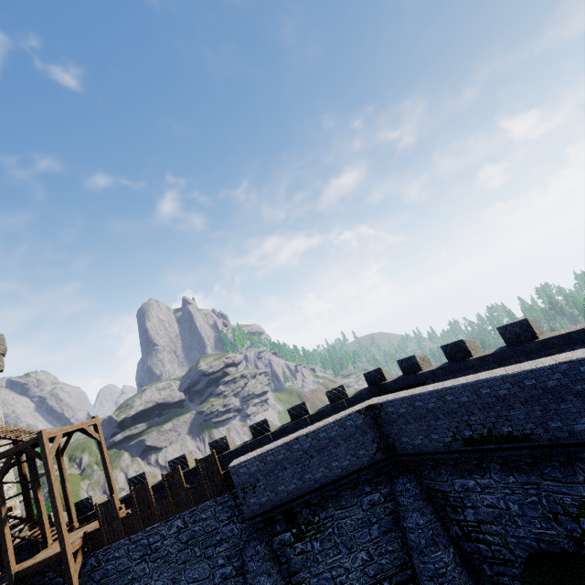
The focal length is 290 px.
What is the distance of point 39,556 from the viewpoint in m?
15.8

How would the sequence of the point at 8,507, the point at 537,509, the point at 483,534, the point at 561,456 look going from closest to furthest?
the point at 561,456
the point at 537,509
the point at 483,534
the point at 8,507

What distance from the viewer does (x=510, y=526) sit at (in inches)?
469

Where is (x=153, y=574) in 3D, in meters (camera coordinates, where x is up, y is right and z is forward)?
(-14.62, -7.23, 15.16)

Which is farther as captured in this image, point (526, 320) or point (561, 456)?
point (526, 320)

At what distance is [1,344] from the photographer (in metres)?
25.4

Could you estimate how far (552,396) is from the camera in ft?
32.7

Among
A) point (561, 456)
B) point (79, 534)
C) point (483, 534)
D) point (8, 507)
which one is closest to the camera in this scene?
point (561, 456)

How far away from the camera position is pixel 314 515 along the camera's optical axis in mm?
15039

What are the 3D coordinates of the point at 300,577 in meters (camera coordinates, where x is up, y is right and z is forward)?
(-14.18, 0.39, 14.57)

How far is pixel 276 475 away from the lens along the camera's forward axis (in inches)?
596

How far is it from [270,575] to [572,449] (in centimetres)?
1411

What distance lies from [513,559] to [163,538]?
644 inches

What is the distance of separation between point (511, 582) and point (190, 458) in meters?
17.8

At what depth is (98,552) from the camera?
51.2 ft

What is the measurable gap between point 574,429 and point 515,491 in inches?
154

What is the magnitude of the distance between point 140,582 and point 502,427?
19.1 meters

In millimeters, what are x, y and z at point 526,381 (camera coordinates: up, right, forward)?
(-3178, 8327, 10430)

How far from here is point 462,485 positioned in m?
13.1

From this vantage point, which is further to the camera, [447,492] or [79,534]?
[79,534]

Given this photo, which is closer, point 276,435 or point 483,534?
point 483,534

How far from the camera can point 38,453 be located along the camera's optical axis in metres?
15.8

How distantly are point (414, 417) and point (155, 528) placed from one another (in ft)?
48.5
